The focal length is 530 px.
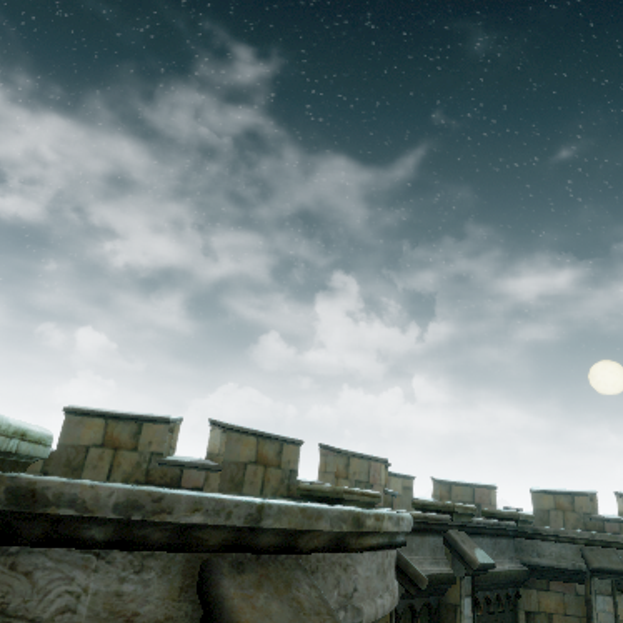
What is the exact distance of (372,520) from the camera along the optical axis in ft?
13.9

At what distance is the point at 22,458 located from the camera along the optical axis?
2984 mm

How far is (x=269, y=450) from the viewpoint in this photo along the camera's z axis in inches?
481

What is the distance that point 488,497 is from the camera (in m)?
21.6

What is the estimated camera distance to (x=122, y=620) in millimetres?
2809

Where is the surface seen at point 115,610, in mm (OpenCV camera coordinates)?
(-976, 1497, 2798)

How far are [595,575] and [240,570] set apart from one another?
465 inches

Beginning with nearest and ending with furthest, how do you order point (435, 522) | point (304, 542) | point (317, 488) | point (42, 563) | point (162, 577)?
point (42, 563)
point (162, 577)
point (304, 542)
point (317, 488)
point (435, 522)

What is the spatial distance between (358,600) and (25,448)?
2.76m

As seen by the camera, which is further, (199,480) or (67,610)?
(199,480)

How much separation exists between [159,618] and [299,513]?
3.21ft

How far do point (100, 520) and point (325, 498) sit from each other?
587 cm

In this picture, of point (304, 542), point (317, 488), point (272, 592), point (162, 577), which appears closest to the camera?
point (162, 577)

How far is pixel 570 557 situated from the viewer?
40.6 feet

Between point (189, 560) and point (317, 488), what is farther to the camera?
point (317, 488)

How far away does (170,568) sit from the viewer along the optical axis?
3007mm

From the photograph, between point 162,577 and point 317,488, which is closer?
point 162,577

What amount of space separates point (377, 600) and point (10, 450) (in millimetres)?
3242

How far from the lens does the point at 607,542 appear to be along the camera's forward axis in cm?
1238

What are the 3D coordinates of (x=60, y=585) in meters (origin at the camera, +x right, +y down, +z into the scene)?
(-1.20, 1.32, 2.68)

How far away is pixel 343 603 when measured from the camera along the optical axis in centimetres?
407

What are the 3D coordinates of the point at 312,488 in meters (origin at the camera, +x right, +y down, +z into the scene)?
(0.02, 2.71, 8.33)

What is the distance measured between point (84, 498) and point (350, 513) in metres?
1.97
